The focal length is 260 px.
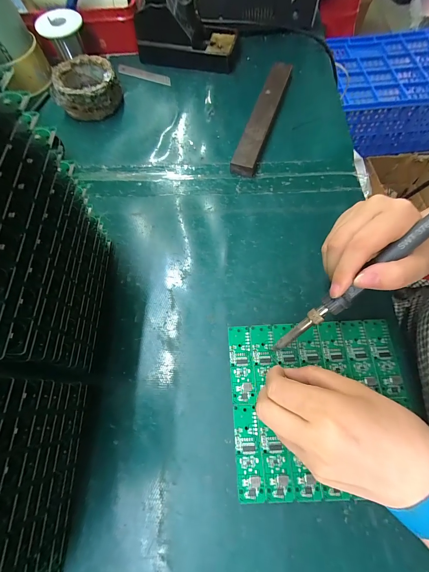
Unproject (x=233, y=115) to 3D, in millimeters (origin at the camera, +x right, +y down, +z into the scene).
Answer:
(27, -243, 371)

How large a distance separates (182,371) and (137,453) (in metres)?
0.08

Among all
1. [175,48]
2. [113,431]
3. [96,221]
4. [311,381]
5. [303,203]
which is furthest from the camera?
[175,48]

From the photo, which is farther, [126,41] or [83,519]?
[126,41]

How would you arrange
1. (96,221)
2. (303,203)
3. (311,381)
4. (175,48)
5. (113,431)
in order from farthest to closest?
(175,48)
(303,203)
(96,221)
(113,431)
(311,381)

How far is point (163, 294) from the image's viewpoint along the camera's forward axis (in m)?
0.28

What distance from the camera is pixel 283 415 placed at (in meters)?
0.17

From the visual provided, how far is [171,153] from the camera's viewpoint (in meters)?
0.35

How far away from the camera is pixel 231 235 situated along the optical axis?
0.30 meters

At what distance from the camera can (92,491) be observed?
21.6 cm

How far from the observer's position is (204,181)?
0.33 meters

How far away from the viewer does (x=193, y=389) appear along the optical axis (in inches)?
9.57

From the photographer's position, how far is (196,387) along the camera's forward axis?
0.800ft

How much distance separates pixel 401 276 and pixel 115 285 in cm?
26.0

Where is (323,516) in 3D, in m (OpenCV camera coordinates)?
(0.086, 0.182, 0.206)

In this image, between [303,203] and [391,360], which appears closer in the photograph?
[391,360]

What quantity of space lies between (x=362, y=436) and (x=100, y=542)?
21.6cm

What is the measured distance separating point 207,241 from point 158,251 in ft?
0.19

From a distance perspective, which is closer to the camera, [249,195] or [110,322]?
[110,322]

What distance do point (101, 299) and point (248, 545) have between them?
248 millimetres

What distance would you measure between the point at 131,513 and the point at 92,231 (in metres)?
0.25

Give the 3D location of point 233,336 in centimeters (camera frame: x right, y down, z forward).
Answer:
(1.9, 4.8, 25.0)

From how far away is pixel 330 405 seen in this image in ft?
0.52
